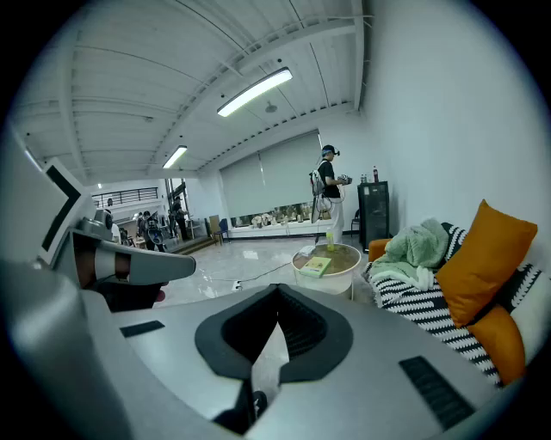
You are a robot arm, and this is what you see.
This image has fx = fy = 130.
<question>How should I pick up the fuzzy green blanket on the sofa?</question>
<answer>Pinch a loose fold and lift</answer>
<question>From this vantage point, how far off is point (265,168) in cm? Just the number.</question>
<answer>346</answer>
<question>Is the book near (315,266) farther from the camera than point (203,229), or is it the other way around?</question>
<answer>point (203,229)</answer>
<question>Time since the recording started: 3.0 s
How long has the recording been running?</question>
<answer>3.0 s</answer>
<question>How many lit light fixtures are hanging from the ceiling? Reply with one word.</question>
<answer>Two</answer>
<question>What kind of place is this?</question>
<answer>It is a large indoor room with white walls, a shiny floor and a seating area.</answer>
<question>Depth reading at point (235,143) in cm? Just the number.</question>
<answer>330</answer>
<question>I want the one farther from the camera, point (202,145) or point (345,247).</question>
<answer>point (202,145)</answer>
